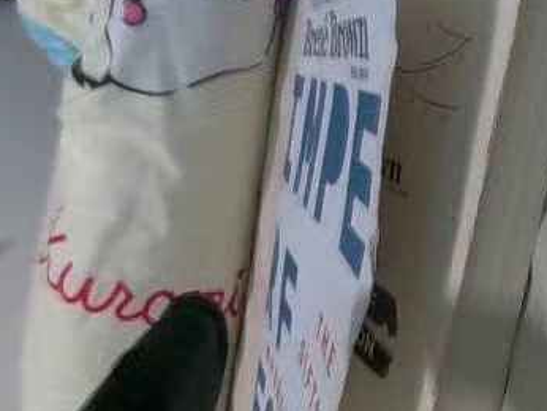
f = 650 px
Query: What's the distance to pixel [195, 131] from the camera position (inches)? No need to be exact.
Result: 13
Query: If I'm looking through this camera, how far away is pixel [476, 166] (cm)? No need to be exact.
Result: 13
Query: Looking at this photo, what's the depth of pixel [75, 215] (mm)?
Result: 348
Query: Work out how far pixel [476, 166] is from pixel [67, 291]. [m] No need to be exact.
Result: 0.28
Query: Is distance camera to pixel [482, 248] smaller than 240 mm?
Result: Yes.
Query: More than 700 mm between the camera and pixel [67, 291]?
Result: No.
